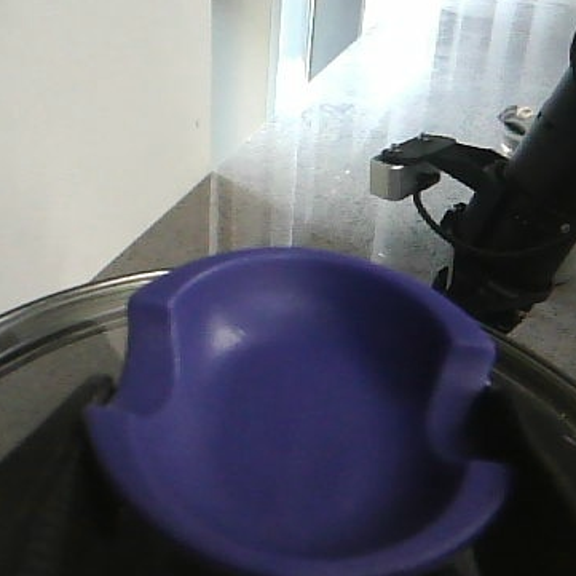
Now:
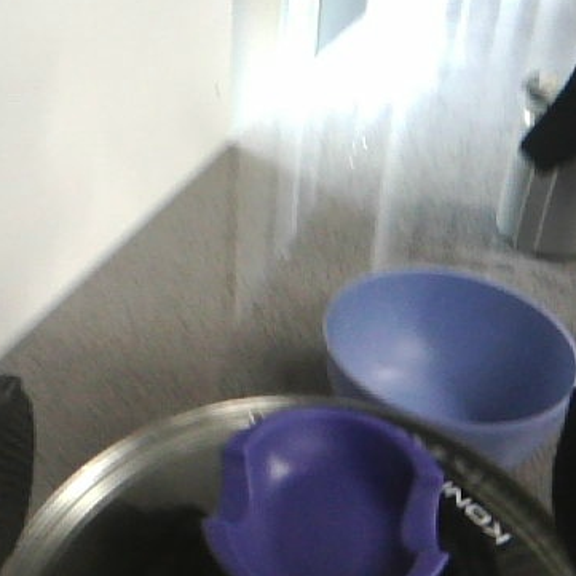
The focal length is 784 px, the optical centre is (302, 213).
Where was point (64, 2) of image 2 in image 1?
[31, 44]
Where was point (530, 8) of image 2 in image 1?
[521, 33]
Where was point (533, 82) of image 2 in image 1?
[511, 110]
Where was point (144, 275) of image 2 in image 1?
hidden
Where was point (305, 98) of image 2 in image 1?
[291, 128]
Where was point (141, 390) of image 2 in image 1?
hidden
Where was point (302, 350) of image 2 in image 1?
hidden
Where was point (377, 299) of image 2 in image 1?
hidden
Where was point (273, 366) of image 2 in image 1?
hidden
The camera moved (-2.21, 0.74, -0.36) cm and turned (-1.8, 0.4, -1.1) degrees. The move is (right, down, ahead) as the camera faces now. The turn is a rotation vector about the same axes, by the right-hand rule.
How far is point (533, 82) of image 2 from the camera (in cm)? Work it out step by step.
Same point in image 1: (511, 110)
Lens distortion: small
Corrected for the turn = (511, 110) rotated by (1.8, -0.4, 1.1) degrees = (508, 89)
Parallax in x = 508 - 533 = -25 px
Pixels from centre = 508 - 302 = 206 px
Depth = (focal length * move right - pixels from centre * move ahead) / parallax = (784 * (-2.21) - 206 * (-0.36)) / (-25) = (-1732.64 - (-74.16)) / (-25) = -1658.48 / (-25) = 66.3 cm
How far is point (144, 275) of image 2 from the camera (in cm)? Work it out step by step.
Same point in image 1: hidden, so can't triangulate
Depth by eye: about 59.8 cm
